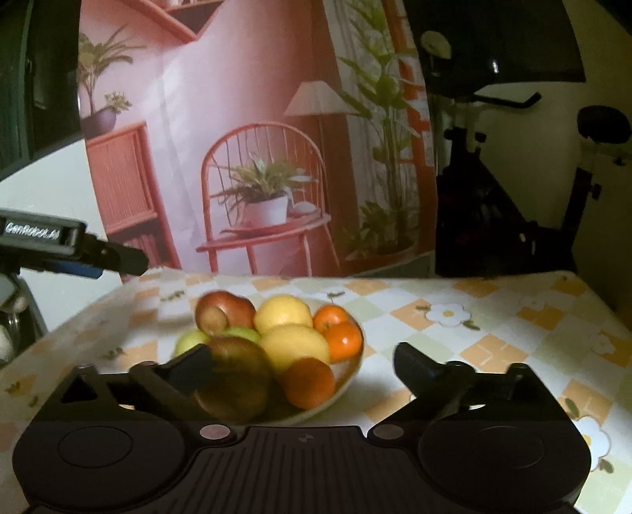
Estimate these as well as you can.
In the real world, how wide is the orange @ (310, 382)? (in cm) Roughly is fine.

Maybe 4cm.

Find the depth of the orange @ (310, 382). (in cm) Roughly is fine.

I'd say 20cm.

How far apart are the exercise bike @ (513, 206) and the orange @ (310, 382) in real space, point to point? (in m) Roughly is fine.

Looks like 1.09m.

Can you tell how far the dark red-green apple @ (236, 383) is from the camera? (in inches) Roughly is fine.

About 7in from the camera.

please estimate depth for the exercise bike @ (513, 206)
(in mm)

About 875mm.

